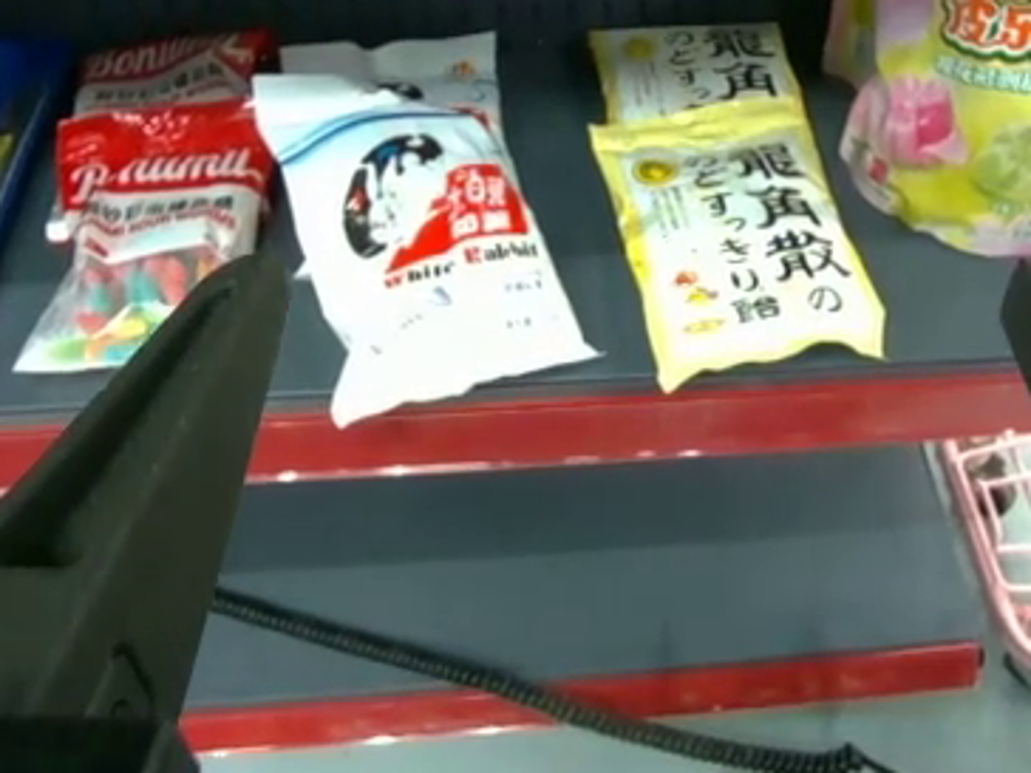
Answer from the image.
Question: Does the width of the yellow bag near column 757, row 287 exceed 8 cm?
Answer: Yes

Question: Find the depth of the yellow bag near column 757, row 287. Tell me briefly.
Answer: 48.3 cm from the camera.

